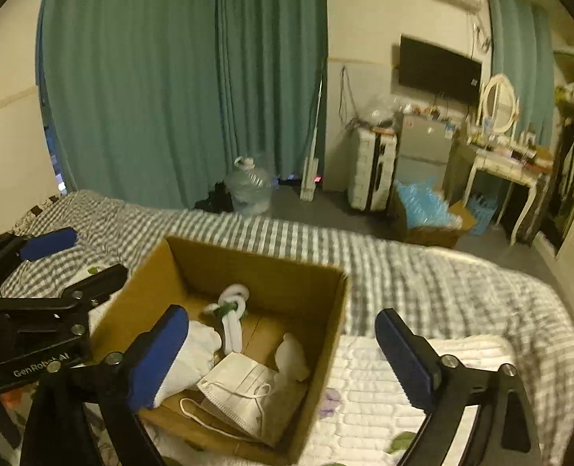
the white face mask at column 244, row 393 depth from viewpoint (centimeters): 20
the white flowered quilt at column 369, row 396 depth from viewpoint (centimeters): 22
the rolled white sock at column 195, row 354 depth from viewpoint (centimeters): 22
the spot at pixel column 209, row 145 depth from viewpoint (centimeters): 184
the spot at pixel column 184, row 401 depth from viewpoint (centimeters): 21
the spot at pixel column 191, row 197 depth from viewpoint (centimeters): 171
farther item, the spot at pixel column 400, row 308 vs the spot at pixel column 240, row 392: spot at pixel column 400, row 308
